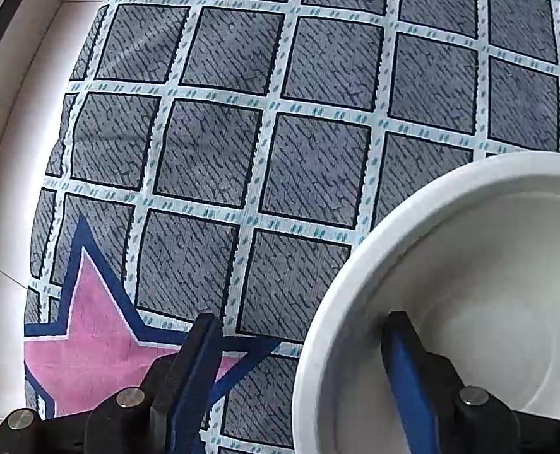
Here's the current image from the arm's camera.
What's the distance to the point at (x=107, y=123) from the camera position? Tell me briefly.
The point at (x=107, y=123) appears at a camera distance of 15.8 cm.
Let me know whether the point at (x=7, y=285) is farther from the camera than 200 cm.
nope
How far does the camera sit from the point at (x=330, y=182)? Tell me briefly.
The camera is separated from the point at (x=330, y=182) by 14.3 cm.
